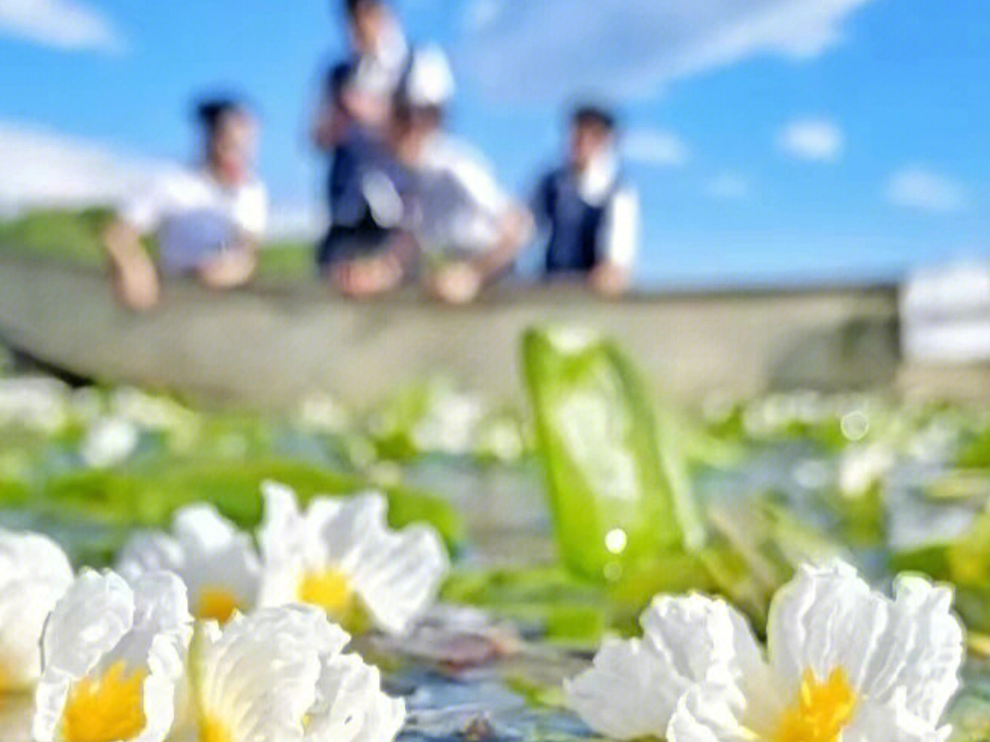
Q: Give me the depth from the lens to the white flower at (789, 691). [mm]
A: 341
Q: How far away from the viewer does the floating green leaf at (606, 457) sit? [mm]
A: 522
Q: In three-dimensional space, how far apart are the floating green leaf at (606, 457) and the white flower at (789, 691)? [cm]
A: 18.3
